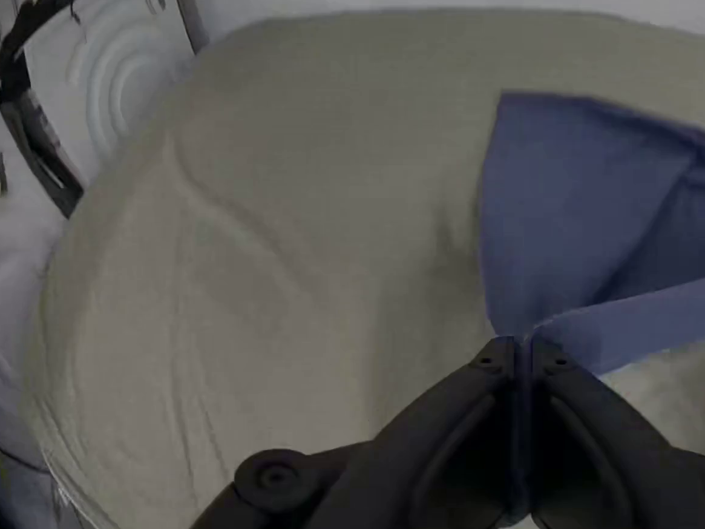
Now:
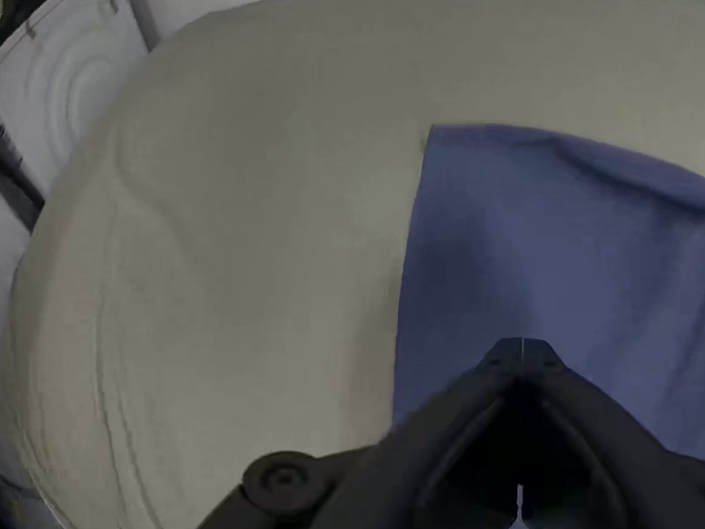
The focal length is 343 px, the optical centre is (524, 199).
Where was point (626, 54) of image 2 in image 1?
[669, 108]
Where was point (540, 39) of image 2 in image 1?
[596, 89]
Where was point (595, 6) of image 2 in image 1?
[639, 55]
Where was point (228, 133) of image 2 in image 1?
[311, 153]
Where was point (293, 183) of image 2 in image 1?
[393, 211]
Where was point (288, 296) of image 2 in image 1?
[402, 314]
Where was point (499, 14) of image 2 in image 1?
[556, 58]
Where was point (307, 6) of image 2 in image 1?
[366, 26]
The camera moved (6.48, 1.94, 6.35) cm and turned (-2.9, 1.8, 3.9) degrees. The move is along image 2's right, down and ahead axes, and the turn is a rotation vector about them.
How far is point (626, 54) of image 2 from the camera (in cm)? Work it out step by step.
Same point in image 1: (669, 108)
Lens distortion: too large to triangulate
Depth ≈ 46.6 cm
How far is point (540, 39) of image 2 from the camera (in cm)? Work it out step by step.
Same point in image 1: (596, 89)
Lens distortion: too large to triangulate
Depth ≈ 47.1 cm
